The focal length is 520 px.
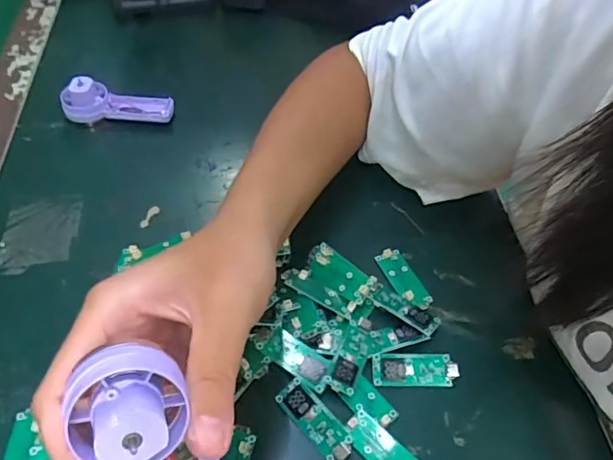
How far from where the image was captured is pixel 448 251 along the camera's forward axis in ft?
1.26

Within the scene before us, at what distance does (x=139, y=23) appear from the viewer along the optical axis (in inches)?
21.36

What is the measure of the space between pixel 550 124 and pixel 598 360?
0.13 metres

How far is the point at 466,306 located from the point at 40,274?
0.958 feet

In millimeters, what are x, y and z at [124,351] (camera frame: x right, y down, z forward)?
(-59, 40, 167)

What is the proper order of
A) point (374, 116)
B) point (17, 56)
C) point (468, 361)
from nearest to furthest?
point (468, 361)
point (374, 116)
point (17, 56)

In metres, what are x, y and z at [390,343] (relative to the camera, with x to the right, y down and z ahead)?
(0.053, 0.071, 0.325)

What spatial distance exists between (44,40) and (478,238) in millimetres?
458

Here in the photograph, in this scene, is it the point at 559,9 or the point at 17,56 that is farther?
the point at 17,56

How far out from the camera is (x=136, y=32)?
536 millimetres

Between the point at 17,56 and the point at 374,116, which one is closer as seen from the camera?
the point at 374,116

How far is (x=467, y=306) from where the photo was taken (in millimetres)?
352

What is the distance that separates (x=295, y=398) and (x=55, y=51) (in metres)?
0.41

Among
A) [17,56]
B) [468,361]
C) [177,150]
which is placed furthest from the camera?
[17,56]

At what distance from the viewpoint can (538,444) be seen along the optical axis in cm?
29.8

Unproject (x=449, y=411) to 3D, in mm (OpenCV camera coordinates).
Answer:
(84, 107, 308)

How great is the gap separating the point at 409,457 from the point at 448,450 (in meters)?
0.03

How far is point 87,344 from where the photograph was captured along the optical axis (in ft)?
0.60

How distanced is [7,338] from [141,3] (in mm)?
376

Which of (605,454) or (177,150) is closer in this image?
(605,454)

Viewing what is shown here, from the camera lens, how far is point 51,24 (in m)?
0.54

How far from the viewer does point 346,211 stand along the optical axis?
0.41m

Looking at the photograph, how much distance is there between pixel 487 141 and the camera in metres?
0.33
